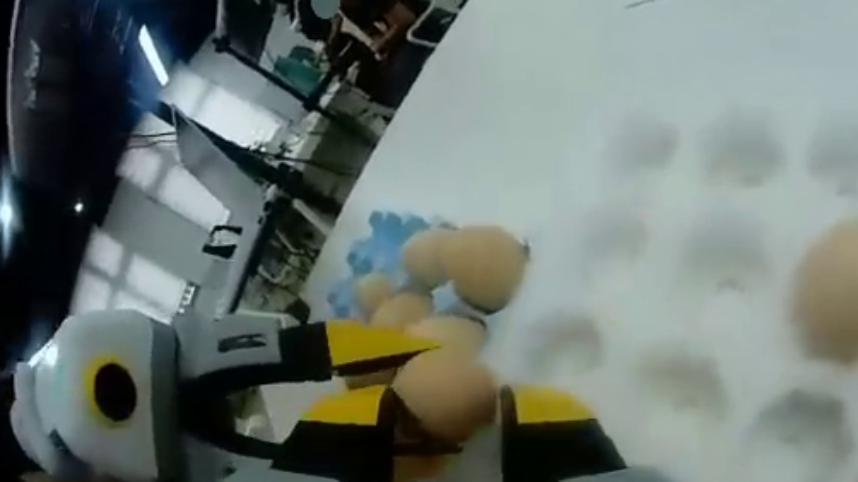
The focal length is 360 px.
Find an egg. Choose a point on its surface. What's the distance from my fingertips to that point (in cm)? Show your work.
Where the fingertips would meet: at (477, 365), depth: about 12.8 cm
Egg: at (484, 258), depth: about 18.0 cm
Forward = object depth - fingertip depth = 18.0 - 12.8 = 5.2 cm
Right of the fingertips: about 0.7 cm
Down from the fingertips: about -3.5 cm
Distance = sqrt(forward^2 + right^2 + down^2) = sqrt(5.2^2 + 0.7^2 + (-3.5)^2) = 6.3 cm
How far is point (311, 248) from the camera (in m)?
2.279
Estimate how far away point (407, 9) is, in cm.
168.3
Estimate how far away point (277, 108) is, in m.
3.712
